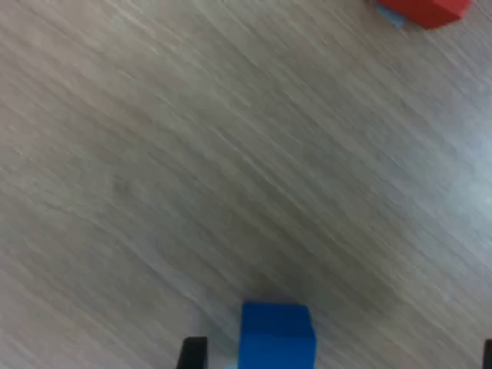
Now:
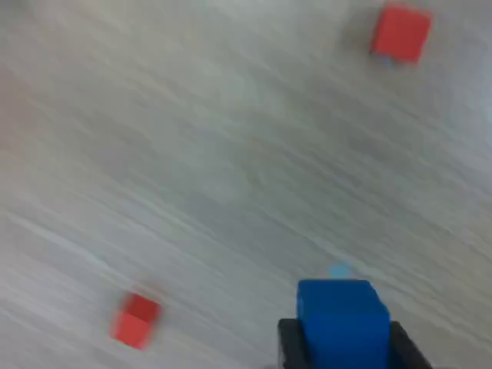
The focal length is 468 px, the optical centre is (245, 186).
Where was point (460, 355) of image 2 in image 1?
out of view
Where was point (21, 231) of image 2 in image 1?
out of view
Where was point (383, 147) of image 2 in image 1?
[358, 167]
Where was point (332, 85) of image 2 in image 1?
[290, 37]
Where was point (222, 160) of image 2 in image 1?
[65, 140]
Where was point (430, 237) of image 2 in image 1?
[409, 337]
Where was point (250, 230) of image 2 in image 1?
[100, 279]
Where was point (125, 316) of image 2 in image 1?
out of view
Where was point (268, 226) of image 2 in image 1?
[135, 277]
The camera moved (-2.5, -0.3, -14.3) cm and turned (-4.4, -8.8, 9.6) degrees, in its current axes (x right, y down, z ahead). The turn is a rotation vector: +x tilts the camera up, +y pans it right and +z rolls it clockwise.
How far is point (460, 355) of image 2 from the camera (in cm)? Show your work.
Match in image 1: out of view, so can't triangulate
Estimated depth ≈ 34.5 cm
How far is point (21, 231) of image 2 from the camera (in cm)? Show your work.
Match in image 1: out of view, so can't triangulate
Estimated depth ≈ 35.5 cm
